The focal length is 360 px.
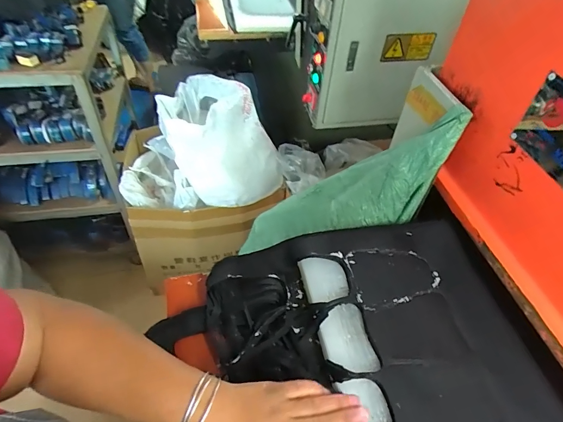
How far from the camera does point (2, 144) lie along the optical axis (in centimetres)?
112.6

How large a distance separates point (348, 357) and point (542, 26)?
50.9cm

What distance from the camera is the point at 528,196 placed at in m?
0.529

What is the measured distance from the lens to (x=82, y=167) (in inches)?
53.14

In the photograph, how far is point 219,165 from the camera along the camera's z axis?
1.187 meters

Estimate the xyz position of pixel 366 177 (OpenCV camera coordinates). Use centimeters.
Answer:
(17.0, -6.7, 71.2)

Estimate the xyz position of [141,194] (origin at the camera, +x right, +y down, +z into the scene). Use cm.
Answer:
(-48.8, -5.8, 124.1)

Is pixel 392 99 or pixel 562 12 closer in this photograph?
pixel 562 12

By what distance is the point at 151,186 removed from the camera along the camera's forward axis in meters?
1.311

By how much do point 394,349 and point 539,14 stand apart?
0.488 metres

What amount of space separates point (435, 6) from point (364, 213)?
0.648 metres

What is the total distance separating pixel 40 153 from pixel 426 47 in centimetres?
123.5

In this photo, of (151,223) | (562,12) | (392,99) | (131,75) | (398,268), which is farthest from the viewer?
(131,75)

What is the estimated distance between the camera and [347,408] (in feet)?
1.194

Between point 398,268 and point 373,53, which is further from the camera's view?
point 373,53

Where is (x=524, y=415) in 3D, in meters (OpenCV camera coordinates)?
(0.315, 0.265, 0.463)

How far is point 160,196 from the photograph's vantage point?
4.291 ft

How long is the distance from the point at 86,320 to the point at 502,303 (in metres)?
0.574

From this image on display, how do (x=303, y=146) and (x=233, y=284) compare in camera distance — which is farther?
(x=303, y=146)

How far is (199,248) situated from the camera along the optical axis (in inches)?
55.21

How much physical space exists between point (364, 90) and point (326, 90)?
12.3 cm

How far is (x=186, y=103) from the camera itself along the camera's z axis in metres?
1.386

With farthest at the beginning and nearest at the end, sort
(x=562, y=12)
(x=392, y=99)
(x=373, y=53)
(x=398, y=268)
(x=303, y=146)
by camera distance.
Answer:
(x=303, y=146) > (x=392, y=99) > (x=373, y=53) > (x=398, y=268) > (x=562, y=12)
